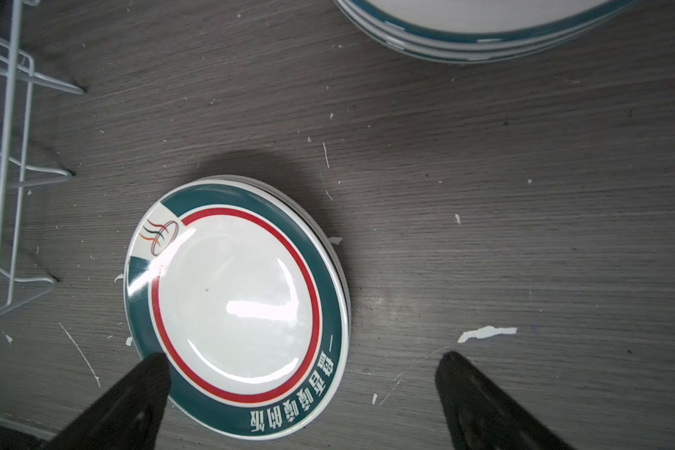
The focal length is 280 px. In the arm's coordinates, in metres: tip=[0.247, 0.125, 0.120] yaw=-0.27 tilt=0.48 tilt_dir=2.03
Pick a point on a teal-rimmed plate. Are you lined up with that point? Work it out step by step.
Teal-rimmed plate: at (235, 295)
Going straight down, the gripper lands at: (360, 265)
Offset right in the picture ≈ -0.085 m
Offset up in the picture ≈ -0.023 m
Picture right, in the arm's axes = (cos(yaw), sin(yaw)) = (cos(-0.27), sin(-0.27)) = (0.964, -0.267)
Picture up, in the arm's axes = (-sin(yaw), cos(yaw)) = (0.267, 0.964)
Move = offset right × picture right + offset up × picture up = -0.085 × (0.964, -0.267) + (-0.023) × (0.267, 0.964) = (-0.088, 0.001) m
Target = tip + move = (0.247, 0.125) + (-0.088, 0.001) = (0.159, 0.126) m
Length of the move = √((-0.088)² + 0.001²) = 0.088 m
Lined up (within 0.02 m)? 0.088 ≥ 0.02, so no
